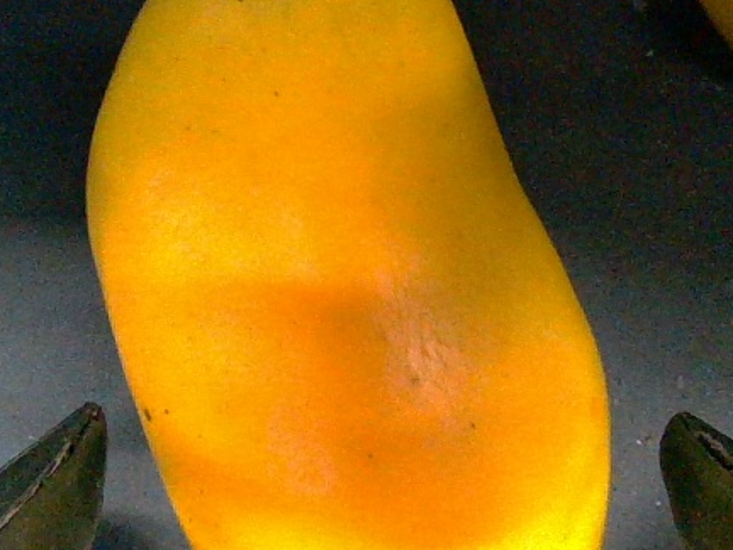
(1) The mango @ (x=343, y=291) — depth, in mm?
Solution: Roughly 75 mm.
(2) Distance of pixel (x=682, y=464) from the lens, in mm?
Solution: Roughly 99 mm.
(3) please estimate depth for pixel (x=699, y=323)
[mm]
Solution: Roughly 129 mm.
